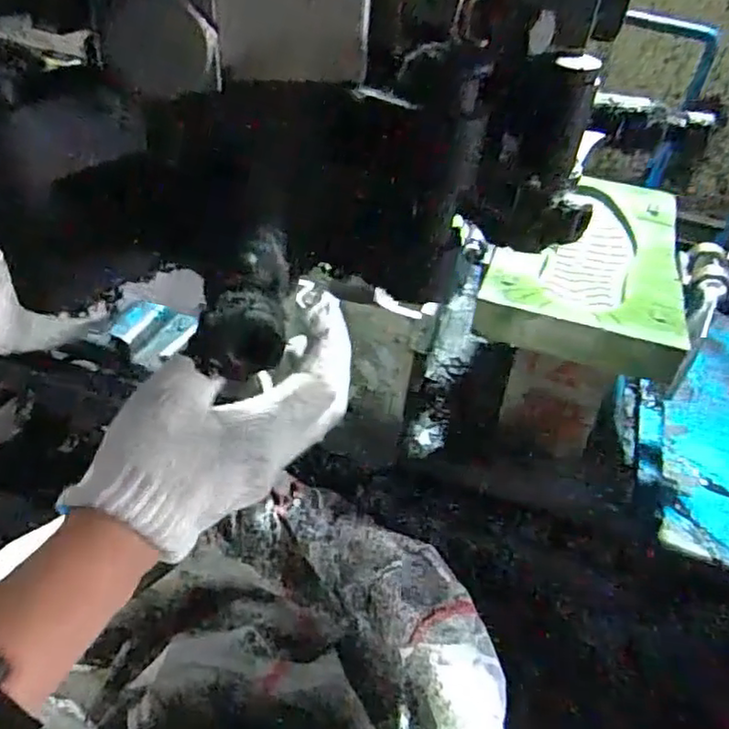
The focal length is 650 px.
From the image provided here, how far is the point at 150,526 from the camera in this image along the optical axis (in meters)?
0.295

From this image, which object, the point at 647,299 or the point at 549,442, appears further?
the point at 549,442

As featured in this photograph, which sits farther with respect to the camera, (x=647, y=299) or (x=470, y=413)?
(x=470, y=413)

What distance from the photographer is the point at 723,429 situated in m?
0.765

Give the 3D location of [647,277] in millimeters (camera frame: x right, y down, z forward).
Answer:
(268, -82, 618)

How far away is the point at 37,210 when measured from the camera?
0.182 m

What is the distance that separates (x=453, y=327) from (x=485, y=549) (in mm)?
296

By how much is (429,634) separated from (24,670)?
1.228ft

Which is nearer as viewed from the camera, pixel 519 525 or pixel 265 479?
pixel 265 479

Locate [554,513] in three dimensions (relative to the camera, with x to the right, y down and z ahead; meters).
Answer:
(0.200, 0.157, 0.688)

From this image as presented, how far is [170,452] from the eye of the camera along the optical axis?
29.6cm

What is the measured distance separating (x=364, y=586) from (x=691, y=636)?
347 millimetres

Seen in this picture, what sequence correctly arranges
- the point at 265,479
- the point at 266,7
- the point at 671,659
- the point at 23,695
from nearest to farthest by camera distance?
1. the point at 266,7
2. the point at 23,695
3. the point at 265,479
4. the point at 671,659

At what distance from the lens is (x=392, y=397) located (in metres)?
0.604

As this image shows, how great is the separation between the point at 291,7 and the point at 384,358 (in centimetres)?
41.9

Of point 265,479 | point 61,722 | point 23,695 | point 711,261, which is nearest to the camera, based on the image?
point 23,695

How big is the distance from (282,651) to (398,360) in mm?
458

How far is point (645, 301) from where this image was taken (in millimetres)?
569

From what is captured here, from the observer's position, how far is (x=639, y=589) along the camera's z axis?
2.257 ft

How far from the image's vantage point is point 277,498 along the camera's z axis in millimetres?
689

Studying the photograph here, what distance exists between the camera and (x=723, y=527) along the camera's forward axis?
0.657 meters

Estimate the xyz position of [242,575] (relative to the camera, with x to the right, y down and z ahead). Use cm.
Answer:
(-14.5, 25.1, 77.0)

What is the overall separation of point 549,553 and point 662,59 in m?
1.067
